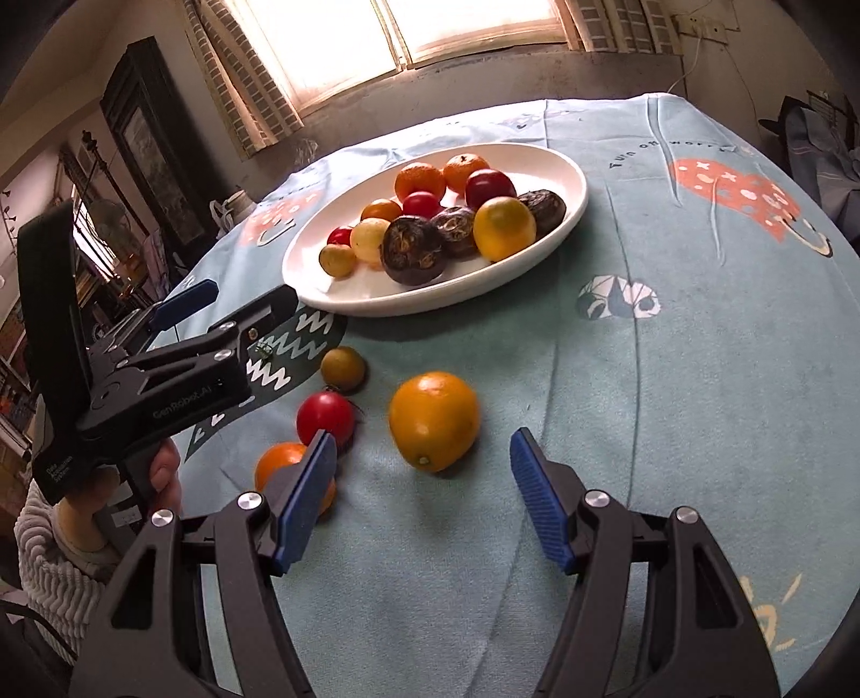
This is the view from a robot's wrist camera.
To grasp the large orange fruit at <434, 413>, the gripper must open about 37 millimetres.
Out of the large orange fruit at <434, 413> and the red tomato at <323, 411>, closest to the camera is the large orange fruit.
Seen from the camera, the white plate at <383, 301> lies at a depth of 169 millimetres.
